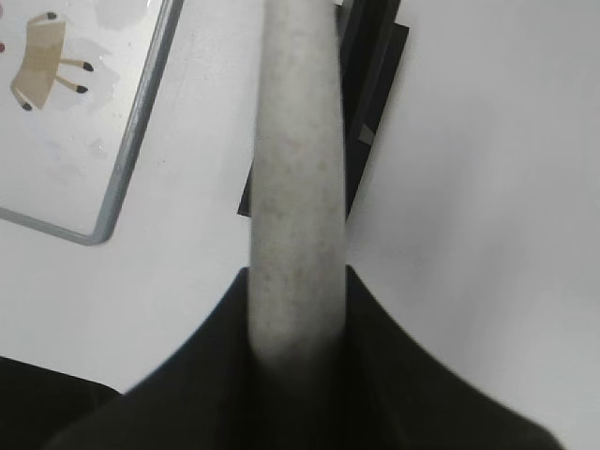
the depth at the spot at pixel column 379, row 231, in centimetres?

34.4 centimetres

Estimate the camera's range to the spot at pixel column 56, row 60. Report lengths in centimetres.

30.9 centimetres

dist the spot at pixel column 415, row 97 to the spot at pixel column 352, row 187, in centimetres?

7.8 centimetres

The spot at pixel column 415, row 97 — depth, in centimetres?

32.8 centimetres

